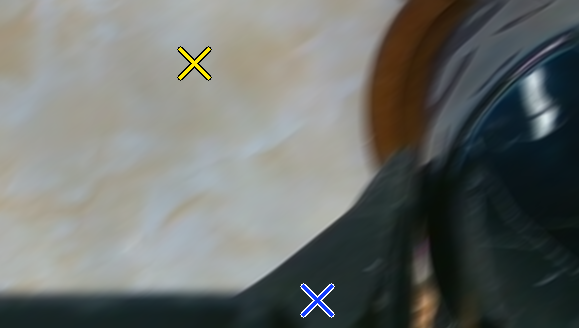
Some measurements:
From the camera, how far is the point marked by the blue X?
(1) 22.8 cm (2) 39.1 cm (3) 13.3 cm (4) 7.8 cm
4
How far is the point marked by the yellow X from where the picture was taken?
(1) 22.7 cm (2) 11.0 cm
1
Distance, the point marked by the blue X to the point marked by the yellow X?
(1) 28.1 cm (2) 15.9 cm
2
